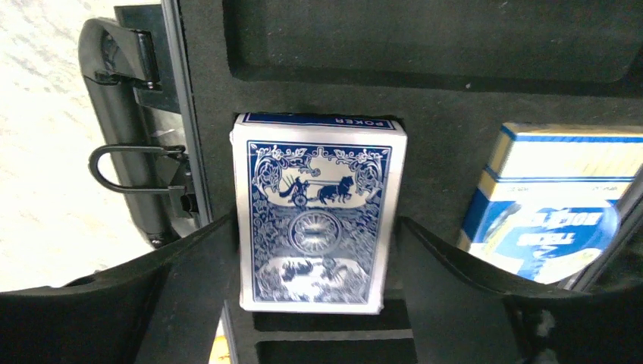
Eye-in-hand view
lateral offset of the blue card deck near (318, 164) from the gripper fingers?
I'd say 0.1 in right.
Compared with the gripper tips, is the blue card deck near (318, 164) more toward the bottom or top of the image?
The blue card deck near (318, 164) is nearer the top of the image than the gripper tips.
